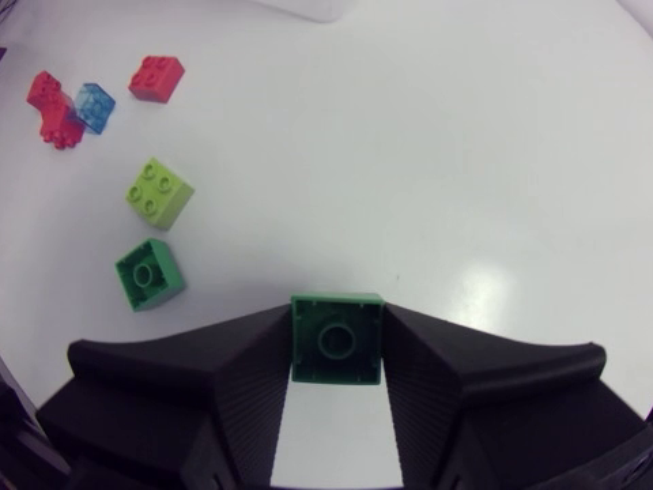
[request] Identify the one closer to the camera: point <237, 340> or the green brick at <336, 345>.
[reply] Point <237, 340>
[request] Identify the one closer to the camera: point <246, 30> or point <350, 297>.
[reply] Point <350, 297>
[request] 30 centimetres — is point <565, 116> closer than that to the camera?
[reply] Yes
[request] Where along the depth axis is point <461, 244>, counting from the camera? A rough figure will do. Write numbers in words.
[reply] Seventeen centimetres
